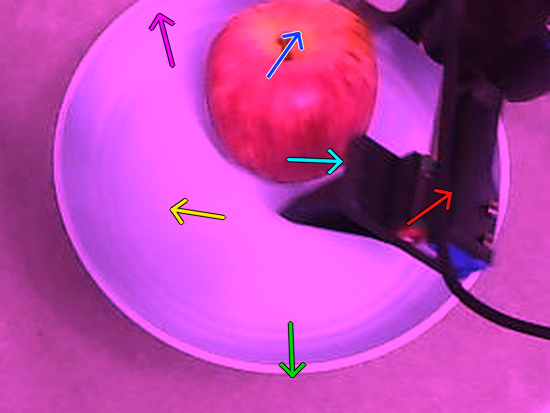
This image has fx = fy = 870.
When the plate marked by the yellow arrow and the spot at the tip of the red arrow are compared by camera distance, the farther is the plate marked by the yellow arrow.
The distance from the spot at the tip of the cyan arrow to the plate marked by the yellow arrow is 77 mm.
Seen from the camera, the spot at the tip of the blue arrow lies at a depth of 402 mm.
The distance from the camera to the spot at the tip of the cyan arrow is 397 mm.
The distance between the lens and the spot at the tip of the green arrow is 377 mm.
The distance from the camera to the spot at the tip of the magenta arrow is 420 mm.
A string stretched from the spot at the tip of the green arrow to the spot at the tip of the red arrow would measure 103 mm.
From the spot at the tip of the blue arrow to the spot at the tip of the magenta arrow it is 68 mm.
